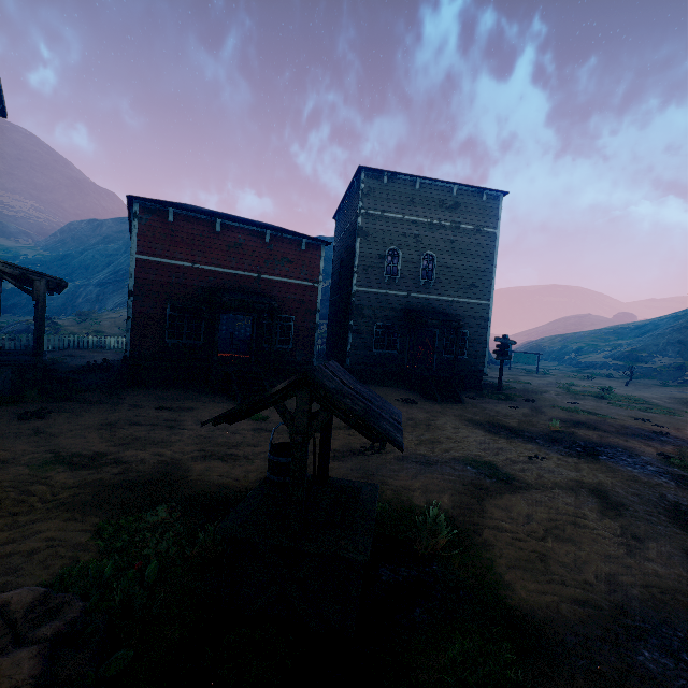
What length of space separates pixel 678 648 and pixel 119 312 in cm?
4228

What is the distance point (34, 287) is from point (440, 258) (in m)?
16.9

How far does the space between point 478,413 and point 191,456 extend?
10549mm

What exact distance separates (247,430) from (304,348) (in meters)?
8.38

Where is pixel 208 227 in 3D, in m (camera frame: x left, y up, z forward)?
(5.64, 4.84, 14.27)

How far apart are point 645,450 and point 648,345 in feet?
159

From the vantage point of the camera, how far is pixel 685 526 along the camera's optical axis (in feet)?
18.6

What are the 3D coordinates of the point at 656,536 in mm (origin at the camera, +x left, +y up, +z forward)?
(-4816, -2976, 5305)

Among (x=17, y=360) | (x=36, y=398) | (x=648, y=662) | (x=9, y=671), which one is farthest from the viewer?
(x=17, y=360)

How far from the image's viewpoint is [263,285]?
51.3ft

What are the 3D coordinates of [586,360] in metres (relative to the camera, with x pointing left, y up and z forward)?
(-35.17, -2.42, 49.91)

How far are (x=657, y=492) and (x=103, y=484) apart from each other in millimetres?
10201

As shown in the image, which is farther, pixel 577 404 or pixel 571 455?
pixel 577 404

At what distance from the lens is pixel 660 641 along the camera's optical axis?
3.36 meters

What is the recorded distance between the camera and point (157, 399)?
11383 mm

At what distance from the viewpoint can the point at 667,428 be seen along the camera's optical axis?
1366 cm

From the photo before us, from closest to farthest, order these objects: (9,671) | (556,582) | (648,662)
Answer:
(9,671) < (648,662) < (556,582)

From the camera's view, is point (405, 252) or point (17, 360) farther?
point (405, 252)

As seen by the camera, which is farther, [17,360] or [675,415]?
[675,415]

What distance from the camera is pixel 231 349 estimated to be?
2189 centimetres

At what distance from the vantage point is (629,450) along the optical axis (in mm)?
9773

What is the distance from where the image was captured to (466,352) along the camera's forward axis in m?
19.1

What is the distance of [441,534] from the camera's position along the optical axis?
4.43 metres
